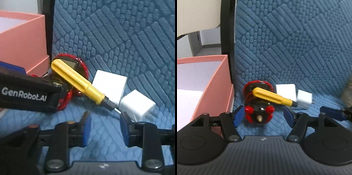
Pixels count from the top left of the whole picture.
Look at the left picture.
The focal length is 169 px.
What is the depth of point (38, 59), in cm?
28.3
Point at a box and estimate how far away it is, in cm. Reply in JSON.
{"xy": [12, 42], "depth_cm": 21.2}
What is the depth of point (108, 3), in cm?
21.0
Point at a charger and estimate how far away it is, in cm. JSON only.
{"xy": [137, 103], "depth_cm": 23.2}
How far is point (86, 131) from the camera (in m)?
0.106
